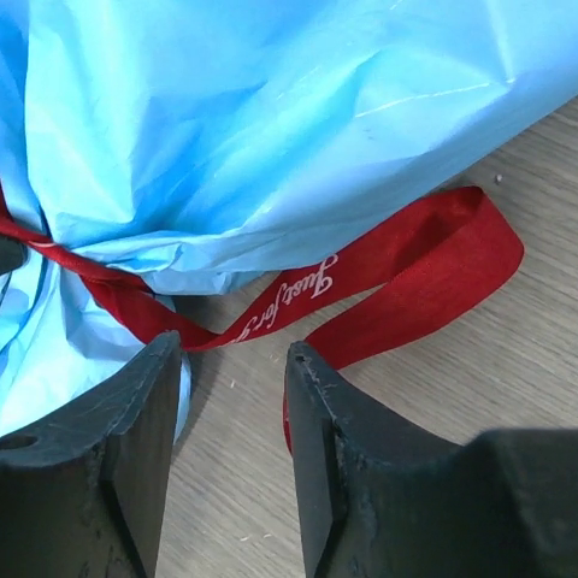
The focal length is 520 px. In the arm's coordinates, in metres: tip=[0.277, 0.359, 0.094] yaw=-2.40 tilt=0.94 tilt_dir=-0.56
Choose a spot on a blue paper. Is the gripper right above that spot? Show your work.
Blue paper: pixel (214, 133)
Where the gripper would land: (298, 332)
Offset right in the picture: about -0.006 m
Offset up in the picture: about 0.062 m
Picture right, in the arm's axes = (cos(yaw), sin(yaw)) = (cos(-2.40), sin(-2.40)) = (-0.737, -0.675)
Picture up, in the arm's axes = (-sin(yaw), cos(yaw)) = (0.675, -0.737)
Move = offset right * picture right + offset up * picture up = -0.006 * (-0.737, -0.675) + 0.062 * (0.675, -0.737) = (0.046, -0.042) m
Target = tip + move = (0.277, 0.359) + (0.046, -0.042) = (0.323, 0.317) m
Distance to move = sqrt(0.046^2 + (-0.042)^2) = 0.062 m
Lined up (within 0.02 m)? 0.062 >= 0.02, so no
